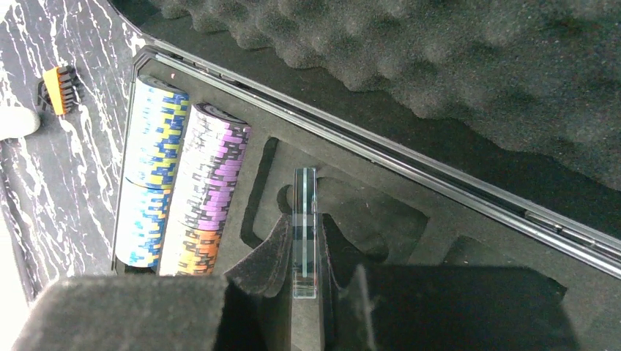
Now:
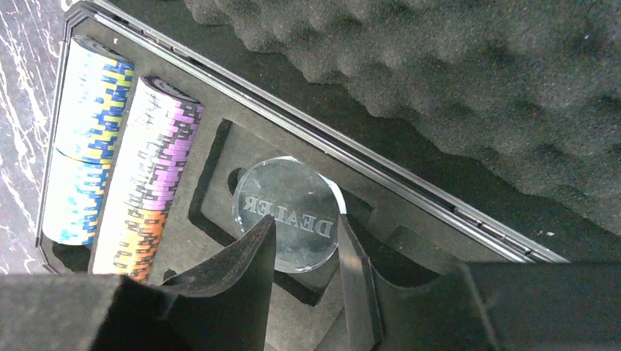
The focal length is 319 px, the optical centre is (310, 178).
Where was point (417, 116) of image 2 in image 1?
[470, 113]
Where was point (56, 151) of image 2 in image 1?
[125, 179]
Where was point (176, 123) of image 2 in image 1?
[226, 144]
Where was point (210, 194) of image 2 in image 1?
[261, 213]
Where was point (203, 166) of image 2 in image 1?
[253, 184]
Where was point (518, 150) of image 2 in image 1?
[600, 137]
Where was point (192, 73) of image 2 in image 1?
[239, 96]
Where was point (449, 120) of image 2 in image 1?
[508, 113]
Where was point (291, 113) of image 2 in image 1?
[334, 124]
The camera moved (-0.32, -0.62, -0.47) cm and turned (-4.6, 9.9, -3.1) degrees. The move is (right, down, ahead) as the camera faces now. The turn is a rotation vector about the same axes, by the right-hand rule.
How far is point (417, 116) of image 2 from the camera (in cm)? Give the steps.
In image 1: (470, 113)
Lens distortion: small
With the camera's turn undone = (470, 113) rotated by (4.6, -9.9, 3.1) degrees = (412, 98)
Parallax in y = 98 - 116 = -18 px
Pixels from centre = 98 - 178 = -80 px
Depth = (focal length * move down - pixels from centre * move ahead) / parallax = (319 * (-0.62) - (-80) * (-0.47)) / (-18) = (-197.78 - 37.6) / (-18) = -235.38 / (-18) = 13.1 cm
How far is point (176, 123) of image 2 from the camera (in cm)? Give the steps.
In image 1: (226, 144)
Lens distortion: small
With the camera's turn undone = (226, 144) rotated by (4.6, -9.9, 3.1) degrees = (165, 108)
Parallax in y = 108 - 123 = -15 px
Pixels from centre = 108 - 178 = -70 px
Depth = (focal length * move down - pixels from centre * move ahead) / parallax = (319 * (-0.62) - (-70) * (-0.47)) / (-15) = (-197.78 - 32.9) / (-15) = -230.68 / (-15) = 15.4 cm
